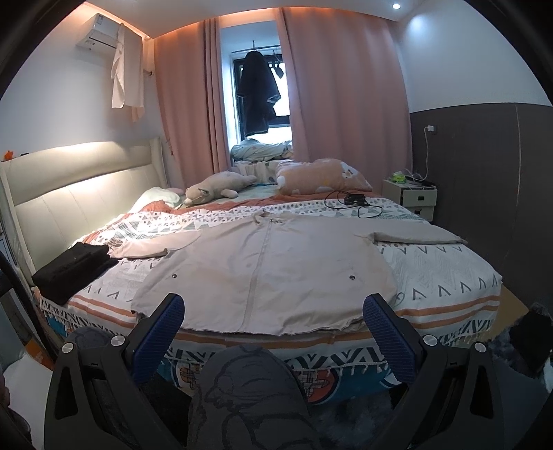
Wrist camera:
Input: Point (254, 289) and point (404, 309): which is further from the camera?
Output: point (254, 289)
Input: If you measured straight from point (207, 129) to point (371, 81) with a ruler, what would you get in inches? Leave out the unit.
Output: 63.3
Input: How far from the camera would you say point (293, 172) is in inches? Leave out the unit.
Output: 54.9
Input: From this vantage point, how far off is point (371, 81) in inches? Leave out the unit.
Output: 60.1
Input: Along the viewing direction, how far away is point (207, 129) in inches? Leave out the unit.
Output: 67.3
